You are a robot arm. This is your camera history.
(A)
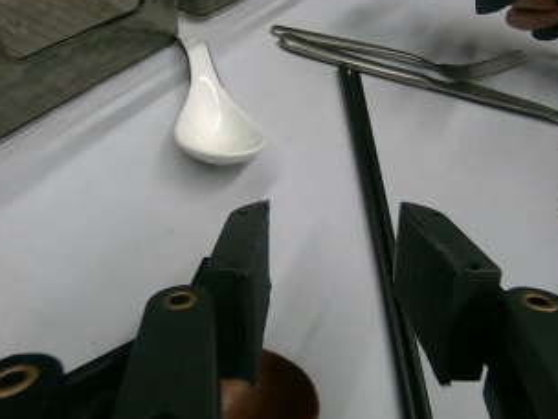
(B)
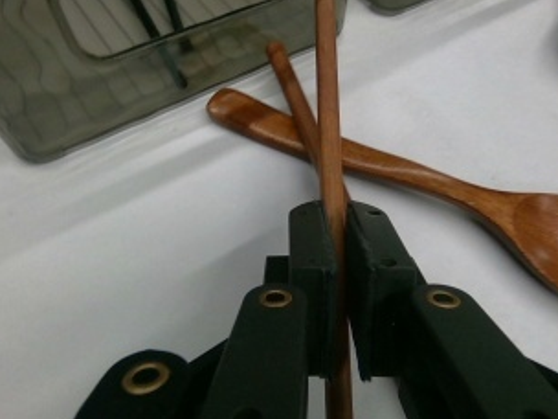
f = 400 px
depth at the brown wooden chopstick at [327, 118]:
112 millimetres
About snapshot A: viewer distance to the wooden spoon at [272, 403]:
122 millimetres
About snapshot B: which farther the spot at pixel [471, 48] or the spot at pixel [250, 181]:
the spot at pixel [471, 48]
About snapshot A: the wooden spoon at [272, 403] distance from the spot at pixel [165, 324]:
72 millimetres
